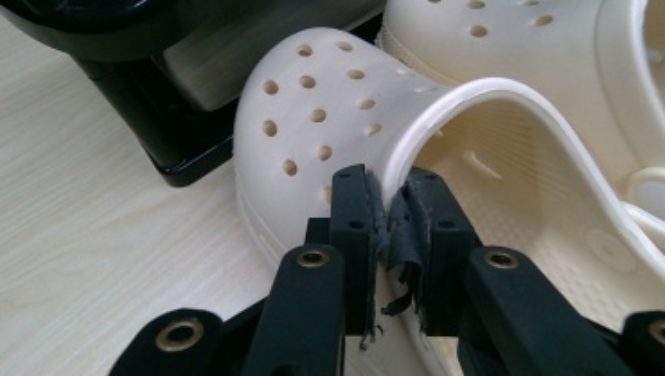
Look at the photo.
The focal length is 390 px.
Question: camera to the surface at (356, 26) distance pls
(Unit: millimetres) Digits only.
Answer: 271

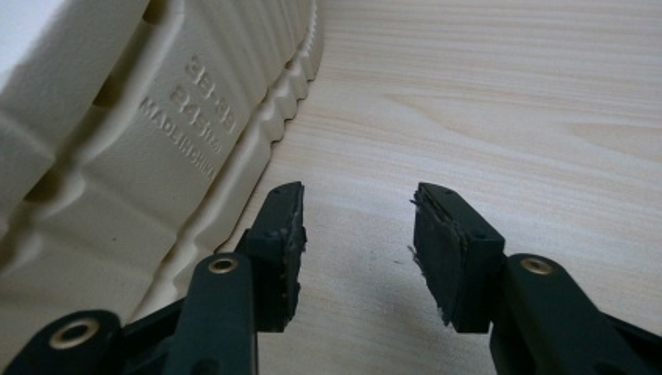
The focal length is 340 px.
Question: camera to the surface at (188, 238) distance pls
(Unit: millimetres) Digits only.
Answer: 121

